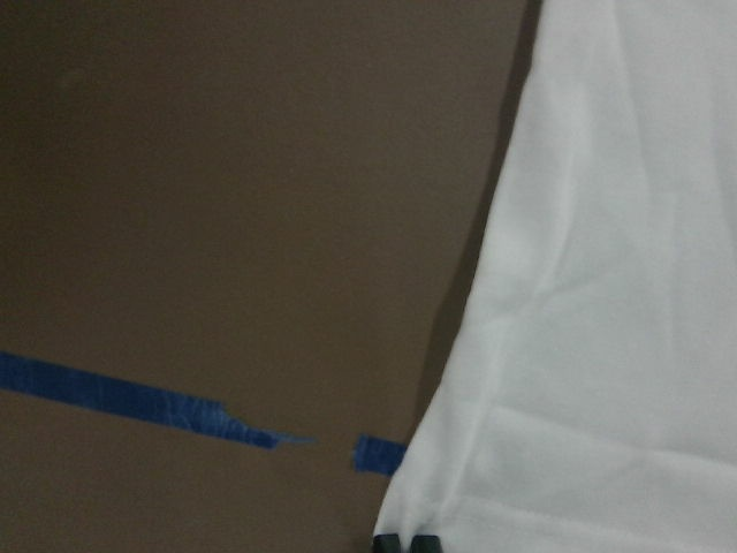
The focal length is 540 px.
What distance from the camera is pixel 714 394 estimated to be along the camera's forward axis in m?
0.155

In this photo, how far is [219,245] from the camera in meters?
0.140

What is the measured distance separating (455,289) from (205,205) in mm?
69

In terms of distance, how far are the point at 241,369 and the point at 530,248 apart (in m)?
0.085

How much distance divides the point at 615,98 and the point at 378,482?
12.3 centimetres

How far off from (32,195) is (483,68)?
0.119 m

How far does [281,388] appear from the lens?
0.482ft

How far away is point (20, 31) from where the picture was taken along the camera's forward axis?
0.422ft

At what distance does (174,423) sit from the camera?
0.481 ft

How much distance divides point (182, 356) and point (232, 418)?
2.2 cm

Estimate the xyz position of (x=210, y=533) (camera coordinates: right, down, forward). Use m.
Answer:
(-0.045, 0.072, 0.152)

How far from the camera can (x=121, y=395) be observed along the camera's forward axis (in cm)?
14.4

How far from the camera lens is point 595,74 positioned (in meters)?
0.139

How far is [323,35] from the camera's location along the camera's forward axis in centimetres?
13.3

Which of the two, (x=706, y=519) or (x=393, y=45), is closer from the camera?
(x=393, y=45)

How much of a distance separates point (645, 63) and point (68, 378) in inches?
6.81

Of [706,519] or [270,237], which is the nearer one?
[270,237]

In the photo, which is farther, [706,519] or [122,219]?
[706,519]

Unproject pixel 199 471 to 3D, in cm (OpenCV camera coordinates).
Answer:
(-4.7, 5.4, 14.9)

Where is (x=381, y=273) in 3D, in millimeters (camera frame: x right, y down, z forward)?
(3, -2, 144)

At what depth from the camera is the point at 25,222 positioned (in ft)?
0.445
